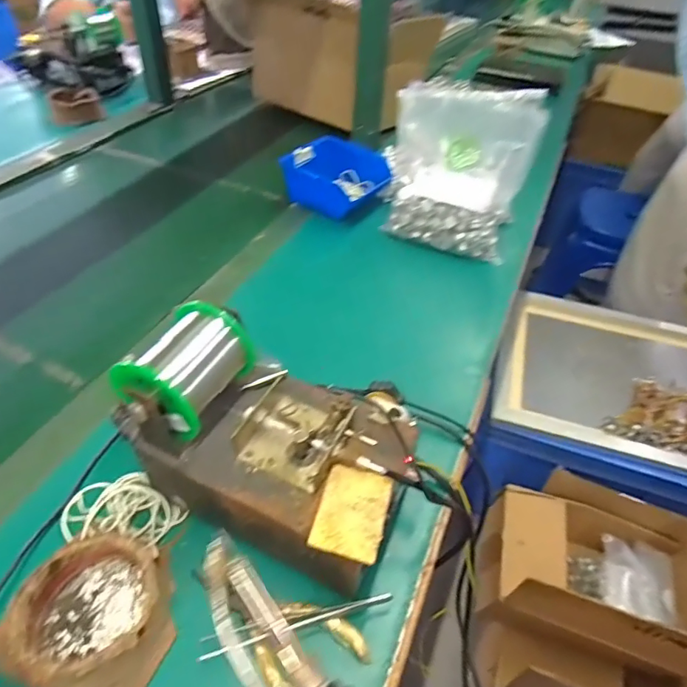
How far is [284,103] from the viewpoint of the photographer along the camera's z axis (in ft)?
3.176

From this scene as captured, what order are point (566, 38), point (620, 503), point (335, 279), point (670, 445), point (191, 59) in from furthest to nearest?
point (566, 38)
point (191, 59)
point (670, 445)
point (620, 503)
point (335, 279)

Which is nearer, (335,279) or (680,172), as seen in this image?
(335,279)

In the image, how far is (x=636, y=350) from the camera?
1104 millimetres

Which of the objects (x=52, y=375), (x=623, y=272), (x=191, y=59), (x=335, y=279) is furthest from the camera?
(x=623, y=272)

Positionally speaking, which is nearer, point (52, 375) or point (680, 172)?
point (52, 375)

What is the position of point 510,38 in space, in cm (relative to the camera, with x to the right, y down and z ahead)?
(48.2, -87.9, 140.8)

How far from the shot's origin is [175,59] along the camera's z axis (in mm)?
1121

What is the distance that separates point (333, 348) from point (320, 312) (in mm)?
54

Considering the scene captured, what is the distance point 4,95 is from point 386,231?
905 mm

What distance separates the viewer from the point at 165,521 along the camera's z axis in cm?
37.6

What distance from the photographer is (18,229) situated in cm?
70.4

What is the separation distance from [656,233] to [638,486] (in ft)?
1.954

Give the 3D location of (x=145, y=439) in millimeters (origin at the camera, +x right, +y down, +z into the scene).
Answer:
(-139, 67, 344)

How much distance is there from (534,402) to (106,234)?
1.021 m

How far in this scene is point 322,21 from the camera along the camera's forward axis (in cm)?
84.7

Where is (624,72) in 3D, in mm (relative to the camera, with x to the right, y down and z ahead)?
(982, -946, 1710)

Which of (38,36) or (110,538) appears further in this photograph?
(38,36)

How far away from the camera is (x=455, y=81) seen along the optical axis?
116.9cm

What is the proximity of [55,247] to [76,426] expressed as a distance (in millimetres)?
391

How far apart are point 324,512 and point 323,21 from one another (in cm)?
85.5

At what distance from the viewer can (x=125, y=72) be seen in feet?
3.426

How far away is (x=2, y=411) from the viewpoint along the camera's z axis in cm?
46.1
